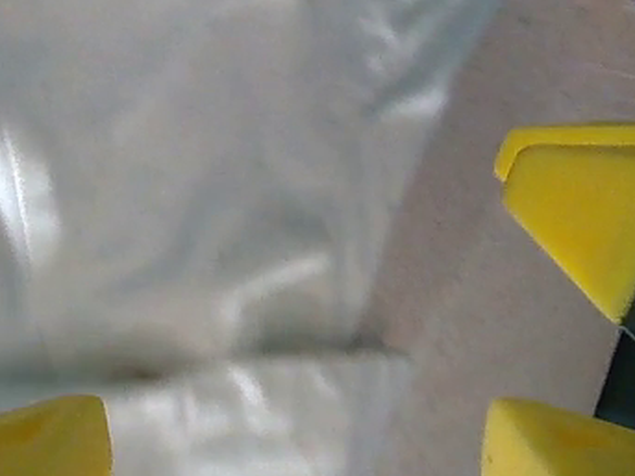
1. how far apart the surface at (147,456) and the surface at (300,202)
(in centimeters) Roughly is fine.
Roughly 9 cm.
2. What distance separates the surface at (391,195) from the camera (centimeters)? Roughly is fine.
29 cm.
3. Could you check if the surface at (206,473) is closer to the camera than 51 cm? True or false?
True
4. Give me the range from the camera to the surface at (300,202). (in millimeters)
The camera is 242 mm from the surface at (300,202).
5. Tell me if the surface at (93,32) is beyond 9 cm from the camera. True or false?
True
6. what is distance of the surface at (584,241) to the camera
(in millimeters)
Approximately 150 mm.
